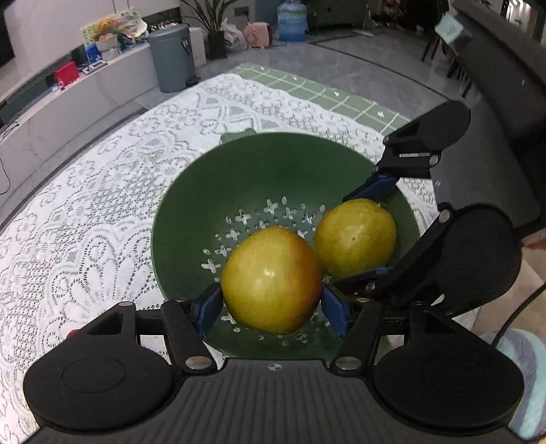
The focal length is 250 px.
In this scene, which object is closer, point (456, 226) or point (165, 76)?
point (456, 226)

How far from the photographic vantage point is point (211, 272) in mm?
235

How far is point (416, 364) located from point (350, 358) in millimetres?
19

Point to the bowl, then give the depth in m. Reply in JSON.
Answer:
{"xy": [273, 161], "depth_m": 0.242}

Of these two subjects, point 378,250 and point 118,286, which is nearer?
point 378,250

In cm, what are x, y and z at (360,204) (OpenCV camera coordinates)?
(6.6, -1.8, 18.6)

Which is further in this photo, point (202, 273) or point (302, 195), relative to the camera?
point (302, 195)

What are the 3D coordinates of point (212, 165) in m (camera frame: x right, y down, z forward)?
(-0.055, -0.056, 0.217)

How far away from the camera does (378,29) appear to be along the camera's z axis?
2637 mm

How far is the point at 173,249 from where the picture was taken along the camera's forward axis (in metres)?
0.184

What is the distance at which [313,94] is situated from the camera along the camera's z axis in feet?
1.443

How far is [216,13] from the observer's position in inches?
52.96

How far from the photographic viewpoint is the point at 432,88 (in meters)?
1.493

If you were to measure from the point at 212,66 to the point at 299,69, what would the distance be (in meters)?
0.620

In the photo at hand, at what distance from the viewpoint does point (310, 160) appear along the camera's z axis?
24.0 centimetres

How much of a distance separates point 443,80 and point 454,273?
100.80 inches

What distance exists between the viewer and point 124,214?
28.1 centimetres

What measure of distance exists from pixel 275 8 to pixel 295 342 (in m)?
2.757

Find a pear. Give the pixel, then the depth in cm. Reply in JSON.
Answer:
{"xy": [271, 279], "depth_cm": 12.4}
